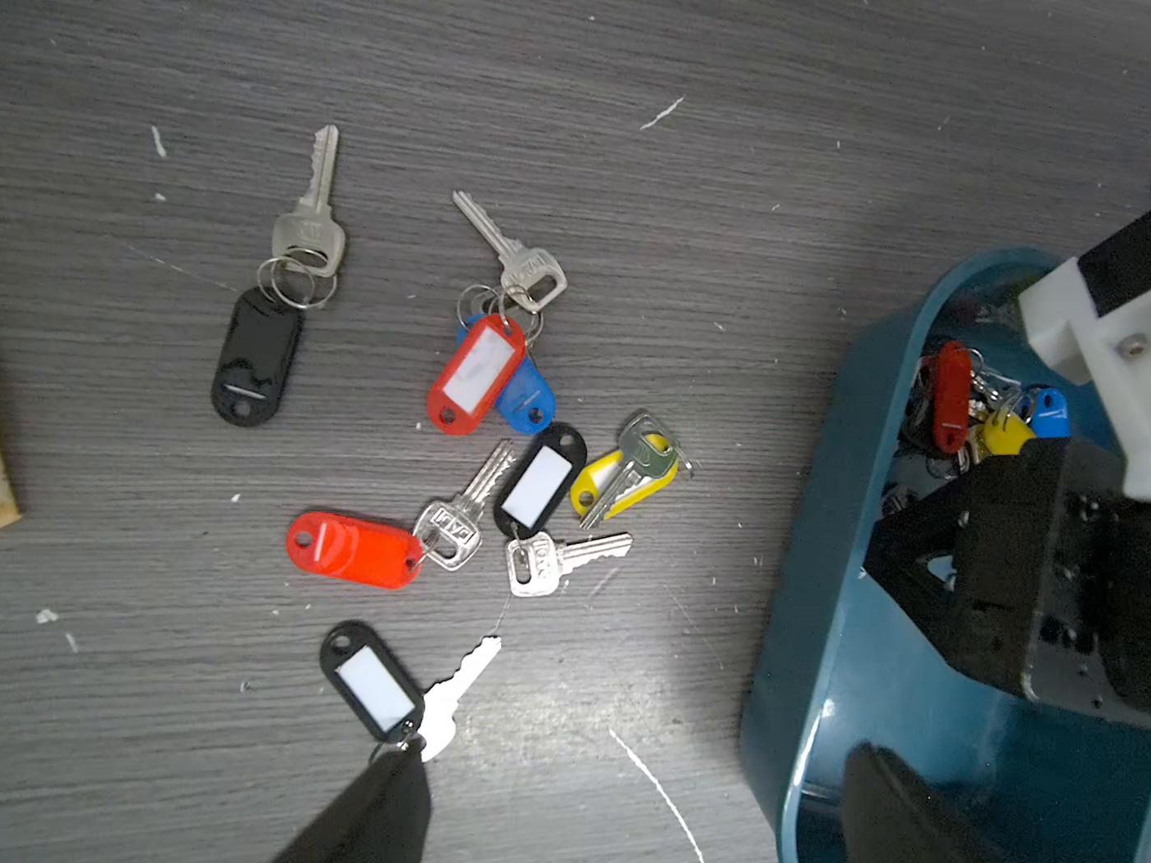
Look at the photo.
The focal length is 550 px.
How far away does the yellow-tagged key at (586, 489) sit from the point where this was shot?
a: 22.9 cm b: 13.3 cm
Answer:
a
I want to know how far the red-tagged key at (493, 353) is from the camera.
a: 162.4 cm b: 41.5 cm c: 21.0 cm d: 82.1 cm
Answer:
c
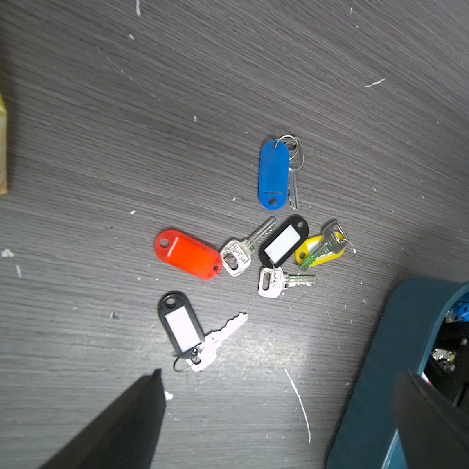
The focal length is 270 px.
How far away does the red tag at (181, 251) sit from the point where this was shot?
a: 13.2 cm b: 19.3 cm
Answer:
b
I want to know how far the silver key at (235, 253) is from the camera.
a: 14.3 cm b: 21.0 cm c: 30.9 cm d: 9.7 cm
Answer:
b
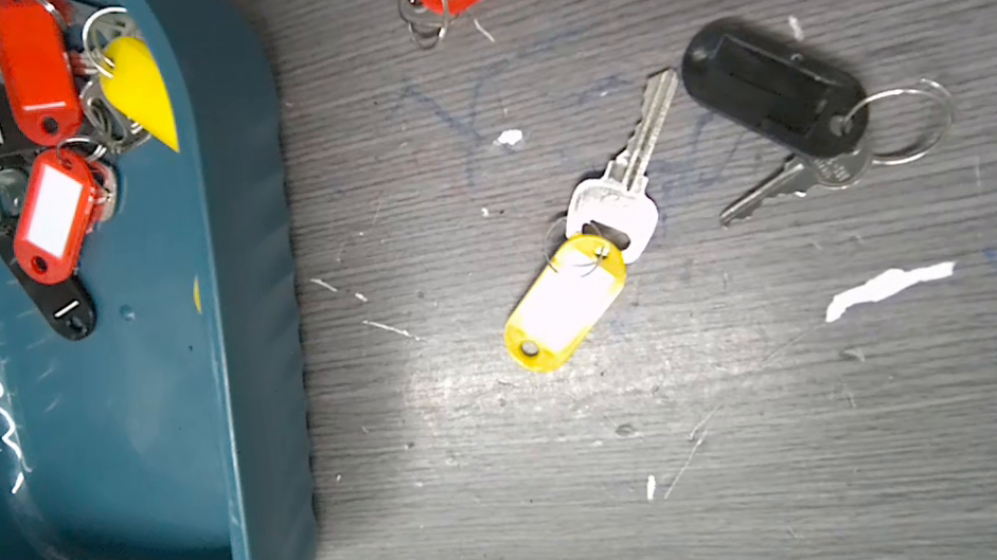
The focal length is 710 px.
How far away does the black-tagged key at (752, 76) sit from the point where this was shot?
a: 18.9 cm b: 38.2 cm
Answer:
a
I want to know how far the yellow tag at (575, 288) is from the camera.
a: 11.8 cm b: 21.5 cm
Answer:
b
